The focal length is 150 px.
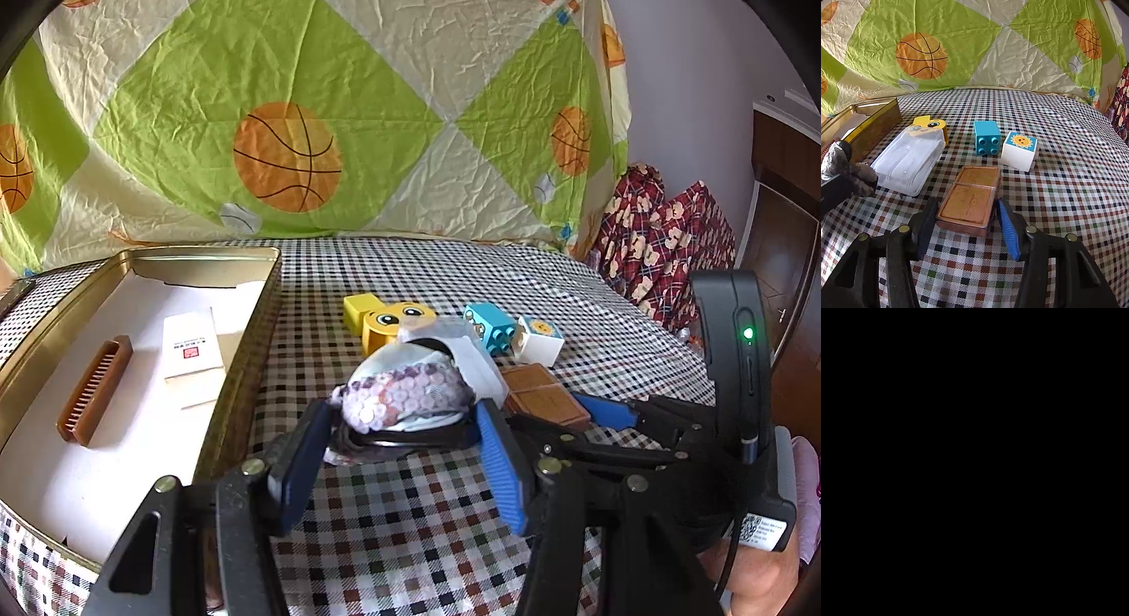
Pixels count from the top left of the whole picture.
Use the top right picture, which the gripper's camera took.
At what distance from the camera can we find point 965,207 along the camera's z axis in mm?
109

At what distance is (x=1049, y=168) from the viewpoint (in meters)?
0.176

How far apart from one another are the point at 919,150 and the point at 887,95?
44.4cm

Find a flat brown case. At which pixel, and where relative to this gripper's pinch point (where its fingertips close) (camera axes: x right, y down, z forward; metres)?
(971, 196), offset (0.004, -0.009, -0.007)

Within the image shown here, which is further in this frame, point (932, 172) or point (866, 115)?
point (866, 115)

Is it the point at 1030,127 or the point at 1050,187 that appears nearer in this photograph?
the point at 1050,187

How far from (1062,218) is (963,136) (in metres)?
0.180

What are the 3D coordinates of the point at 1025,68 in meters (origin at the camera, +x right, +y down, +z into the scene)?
(0.152, -0.255, 0.362)

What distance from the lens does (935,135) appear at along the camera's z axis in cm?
15.2

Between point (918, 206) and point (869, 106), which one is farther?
point (869, 106)

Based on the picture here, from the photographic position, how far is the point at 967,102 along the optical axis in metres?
0.341

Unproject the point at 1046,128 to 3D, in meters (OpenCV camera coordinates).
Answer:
(0.139, -0.051, 0.256)

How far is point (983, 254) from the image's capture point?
0.325ft

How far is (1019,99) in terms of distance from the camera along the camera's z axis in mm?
359

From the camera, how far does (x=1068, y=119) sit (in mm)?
295

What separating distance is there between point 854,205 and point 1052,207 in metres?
0.229

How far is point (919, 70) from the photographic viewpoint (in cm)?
35.5

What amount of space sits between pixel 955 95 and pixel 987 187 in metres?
0.324
